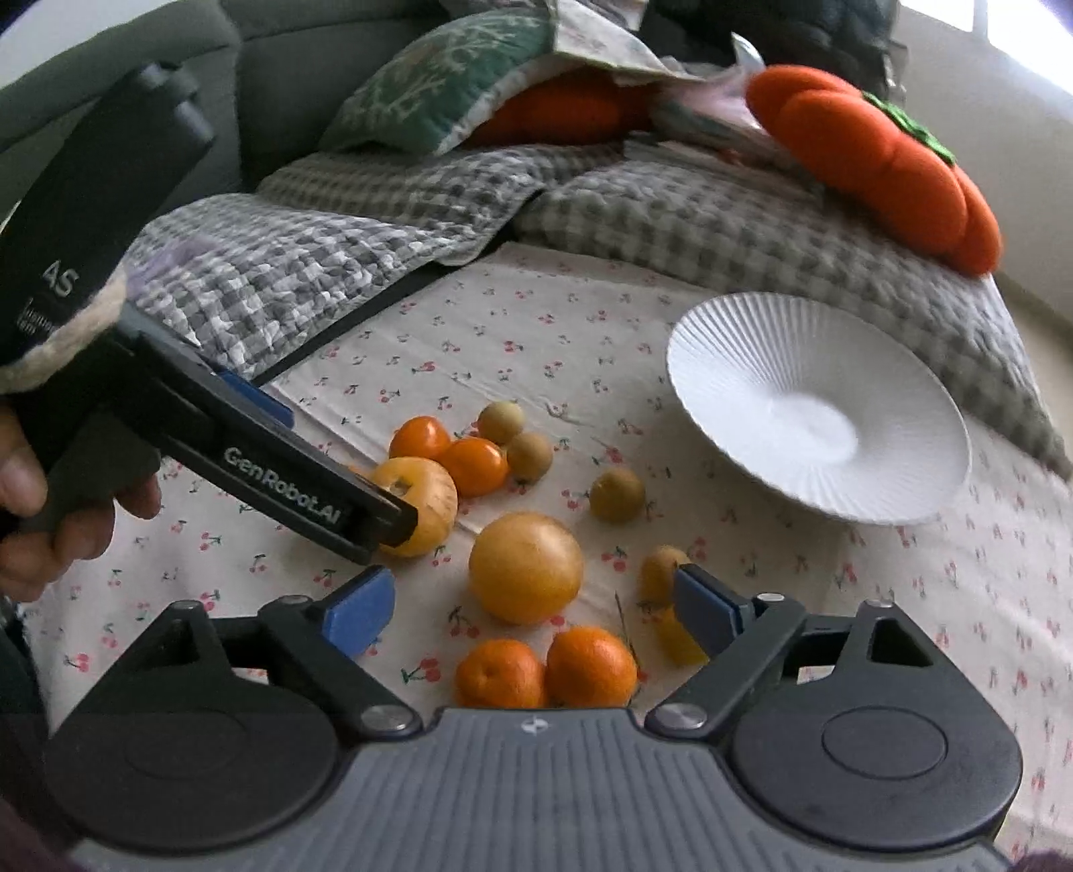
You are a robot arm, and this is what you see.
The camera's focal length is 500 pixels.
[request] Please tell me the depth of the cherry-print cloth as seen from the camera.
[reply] 38.0 centimeters
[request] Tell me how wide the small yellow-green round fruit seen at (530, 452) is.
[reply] 2.7 centimeters
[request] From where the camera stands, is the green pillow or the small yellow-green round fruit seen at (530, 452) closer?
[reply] The small yellow-green round fruit
